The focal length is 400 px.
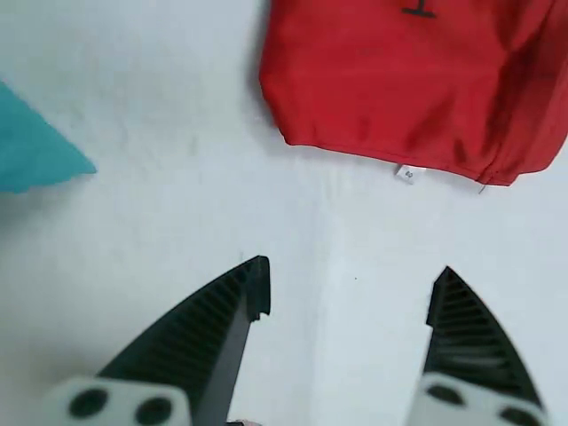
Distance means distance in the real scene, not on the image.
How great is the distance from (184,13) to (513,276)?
0.26 m

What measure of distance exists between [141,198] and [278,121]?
0.10 m

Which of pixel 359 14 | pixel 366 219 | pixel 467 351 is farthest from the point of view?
pixel 366 219

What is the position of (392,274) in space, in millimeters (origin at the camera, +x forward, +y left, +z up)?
(260, -65, -40)

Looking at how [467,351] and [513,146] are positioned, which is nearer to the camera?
[467,351]

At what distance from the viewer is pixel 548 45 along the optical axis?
0.675 ft

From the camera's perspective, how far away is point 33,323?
260 mm

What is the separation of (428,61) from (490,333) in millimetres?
163

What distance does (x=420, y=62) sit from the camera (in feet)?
0.70

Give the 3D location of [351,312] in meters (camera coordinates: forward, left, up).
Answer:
(0.264, -0.038, -0.066)

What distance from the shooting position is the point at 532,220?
0.26m

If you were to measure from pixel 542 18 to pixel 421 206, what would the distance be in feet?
0.38

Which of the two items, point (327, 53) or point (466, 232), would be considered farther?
point (466, 232)

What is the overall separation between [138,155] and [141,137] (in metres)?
0.01

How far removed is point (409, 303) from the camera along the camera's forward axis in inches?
10.39

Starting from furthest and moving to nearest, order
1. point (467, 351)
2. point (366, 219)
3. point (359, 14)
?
point (366, 219)
point (359, 14)
point (467, 351)

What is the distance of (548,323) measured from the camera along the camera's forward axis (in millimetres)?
270

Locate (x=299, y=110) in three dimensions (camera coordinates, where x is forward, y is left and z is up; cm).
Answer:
(21.6, -0.4, 5.6)

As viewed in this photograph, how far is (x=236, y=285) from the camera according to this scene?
0.12 metres

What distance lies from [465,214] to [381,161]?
0.06 m

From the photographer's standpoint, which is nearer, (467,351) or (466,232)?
(467,351)

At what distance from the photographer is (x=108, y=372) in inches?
3.18

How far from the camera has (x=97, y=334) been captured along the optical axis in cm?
26.2
